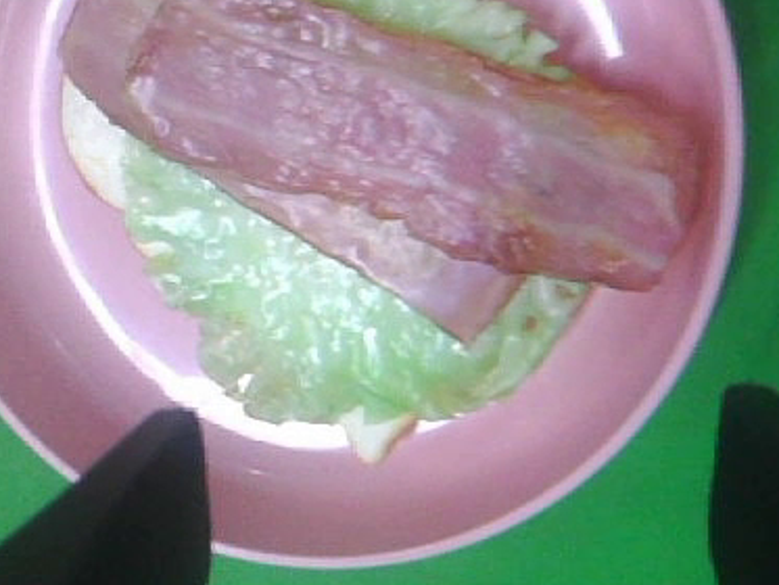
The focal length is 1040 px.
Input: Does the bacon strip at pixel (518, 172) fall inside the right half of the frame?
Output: Yes
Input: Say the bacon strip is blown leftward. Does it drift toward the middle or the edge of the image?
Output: The middle
